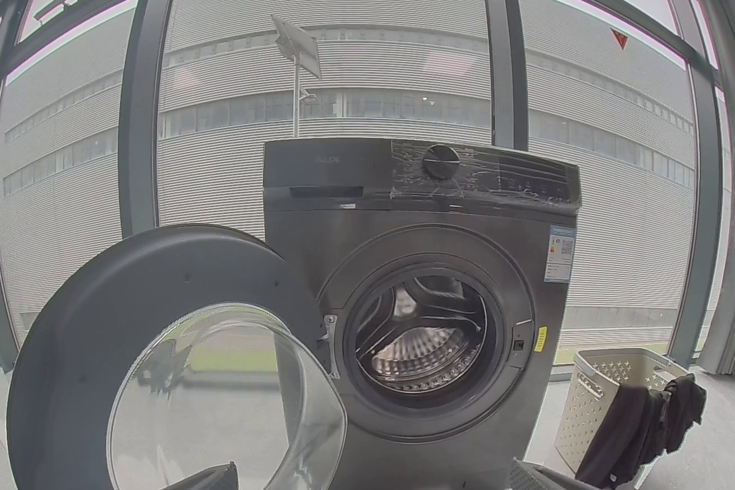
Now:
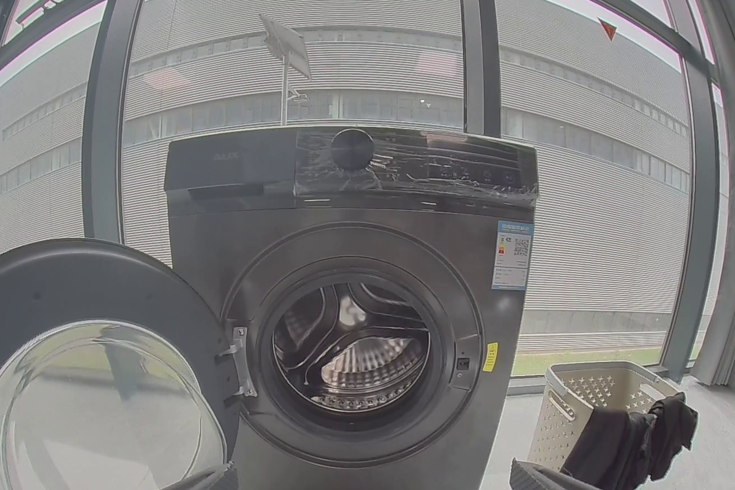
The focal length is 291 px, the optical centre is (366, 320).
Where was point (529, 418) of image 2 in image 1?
[557, 402]
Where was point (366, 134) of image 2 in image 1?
[451, 149]
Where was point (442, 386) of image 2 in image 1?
[500, 365]
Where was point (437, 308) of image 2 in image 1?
[500, 298]
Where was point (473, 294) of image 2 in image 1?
[529, 285]
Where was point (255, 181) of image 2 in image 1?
[356, 184]
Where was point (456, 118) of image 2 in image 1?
[485, 124]
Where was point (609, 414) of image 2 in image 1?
[632, 389]
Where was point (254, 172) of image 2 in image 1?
[354, 176]
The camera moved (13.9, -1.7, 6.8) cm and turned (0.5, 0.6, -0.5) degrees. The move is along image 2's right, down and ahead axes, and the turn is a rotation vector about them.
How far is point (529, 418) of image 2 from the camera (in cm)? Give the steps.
Match in image 1: (557, 402)
Lens distortion: too large to triangulate
Estimated depth ≈ 106.3 cm
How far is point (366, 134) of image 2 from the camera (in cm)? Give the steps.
Match in image 1: (451, 149)
Lens distortion: too large to triangulate
Estimated depth ≈ 37.0 cm
